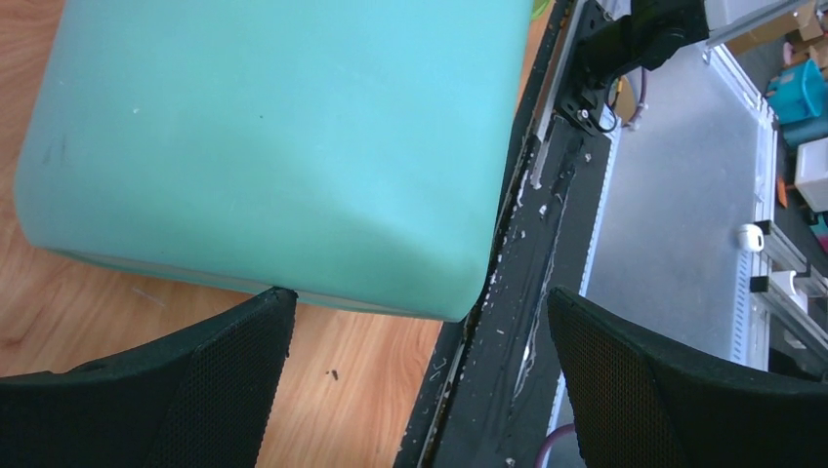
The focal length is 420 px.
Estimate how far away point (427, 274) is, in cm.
15.0
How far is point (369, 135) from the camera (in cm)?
14.6
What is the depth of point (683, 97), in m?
0.673
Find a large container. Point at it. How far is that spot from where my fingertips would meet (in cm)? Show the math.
Where the fingertips would meet: at (419, 290), depth ≈ 14.9 cm
Large container: at (266, 145), depth ≈ 13.3 cm
Ahead = object depth − fingertip depth = 13.3 − 14.9 = -1.6 cm
Right of the fingertips ≈ -4.9 cm
Down from the fingertips ≈ -4.8 cm
Distance = √(ahead² + right² + down²) = √((-1.6)² + (-4.9)² + (-4.8)²) = 7.0 cm
